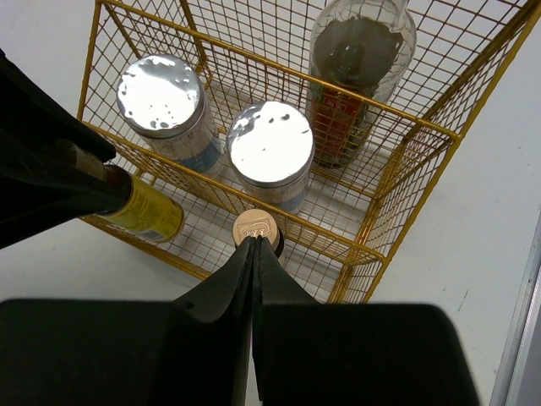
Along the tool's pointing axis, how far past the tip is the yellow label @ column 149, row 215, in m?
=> 0.077 meters
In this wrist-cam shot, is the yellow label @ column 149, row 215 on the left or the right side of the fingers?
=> Left
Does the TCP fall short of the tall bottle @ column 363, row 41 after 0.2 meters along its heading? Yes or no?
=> No
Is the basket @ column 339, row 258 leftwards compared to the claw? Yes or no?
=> No
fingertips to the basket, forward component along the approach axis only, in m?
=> 0.112 meters
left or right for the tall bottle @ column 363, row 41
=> Right
